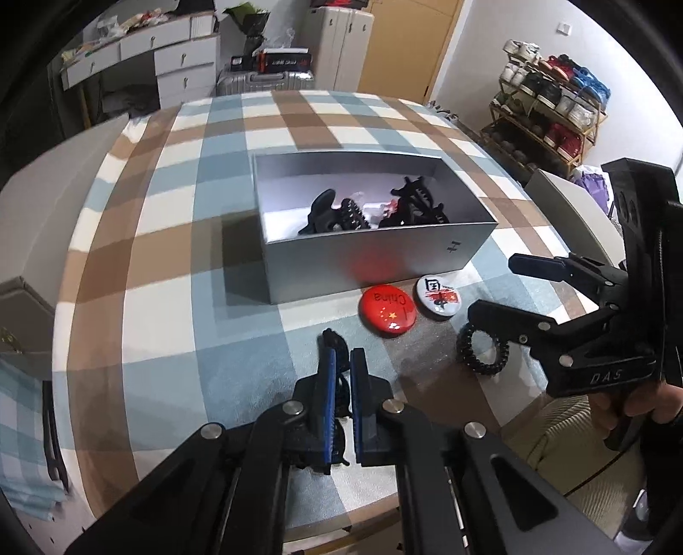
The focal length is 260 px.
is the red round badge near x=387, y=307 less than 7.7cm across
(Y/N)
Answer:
Y
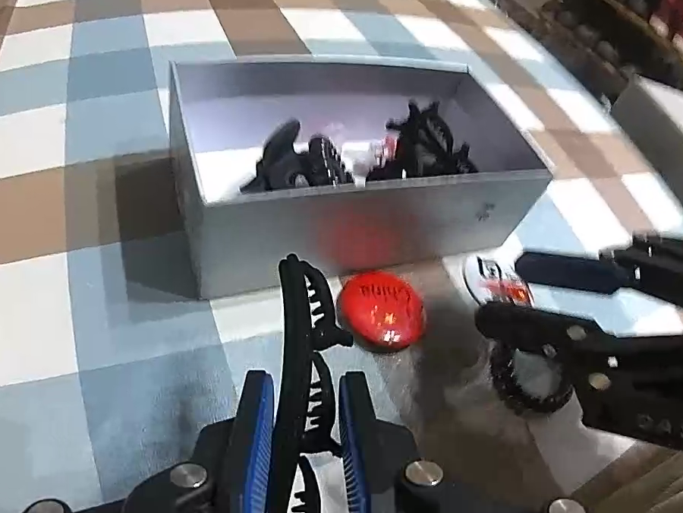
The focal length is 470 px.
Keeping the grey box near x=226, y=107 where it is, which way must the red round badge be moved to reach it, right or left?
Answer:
left
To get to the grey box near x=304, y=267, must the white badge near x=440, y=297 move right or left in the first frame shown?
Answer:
left
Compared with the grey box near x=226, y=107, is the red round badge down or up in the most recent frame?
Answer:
down
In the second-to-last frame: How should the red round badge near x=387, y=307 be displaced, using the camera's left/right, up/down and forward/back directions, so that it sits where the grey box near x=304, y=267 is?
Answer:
5.5cm to the left, 2.6cm up and 3.3cm back
